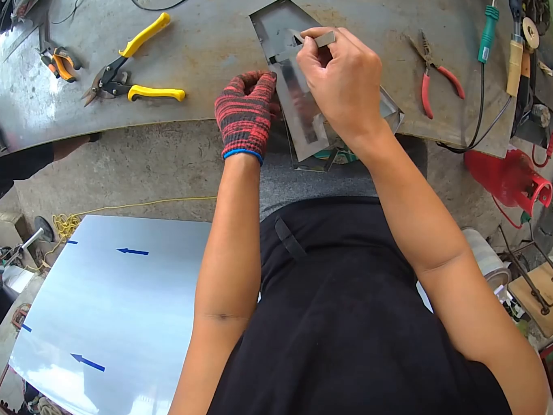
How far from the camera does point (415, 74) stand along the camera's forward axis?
33.1 centimetres

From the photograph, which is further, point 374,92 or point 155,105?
point 155,105

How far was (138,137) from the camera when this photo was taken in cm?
115.9

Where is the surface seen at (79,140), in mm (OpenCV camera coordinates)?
(-1071, -384, 1011)

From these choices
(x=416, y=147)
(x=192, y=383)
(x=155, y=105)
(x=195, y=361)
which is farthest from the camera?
(x=416, y=147)

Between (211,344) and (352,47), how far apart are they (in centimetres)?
35.8

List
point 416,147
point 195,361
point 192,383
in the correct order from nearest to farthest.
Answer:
point 192,383 → point 195,361 → point 416,147

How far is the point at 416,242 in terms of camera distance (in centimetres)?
29.6

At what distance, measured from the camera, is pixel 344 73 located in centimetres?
21.0

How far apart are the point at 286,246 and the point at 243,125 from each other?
242mm

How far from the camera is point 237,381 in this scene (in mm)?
200

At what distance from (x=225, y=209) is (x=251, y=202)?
34 mm

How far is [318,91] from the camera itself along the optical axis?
241 mm

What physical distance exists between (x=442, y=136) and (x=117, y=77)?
0.61 m

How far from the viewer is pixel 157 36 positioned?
31.2 cm

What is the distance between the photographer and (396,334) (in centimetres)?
20.1

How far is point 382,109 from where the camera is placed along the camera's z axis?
0.38 meters

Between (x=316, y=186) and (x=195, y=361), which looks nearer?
(x=195, y=361)

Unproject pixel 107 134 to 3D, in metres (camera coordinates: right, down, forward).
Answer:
(-0.969, -0.433, 1.153)

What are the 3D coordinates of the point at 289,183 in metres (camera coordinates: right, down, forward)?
(0.026, -0.048, 0.509)

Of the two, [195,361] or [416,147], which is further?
[416,147]

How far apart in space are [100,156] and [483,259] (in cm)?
257.3

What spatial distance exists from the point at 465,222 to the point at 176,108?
182.0 centimetres
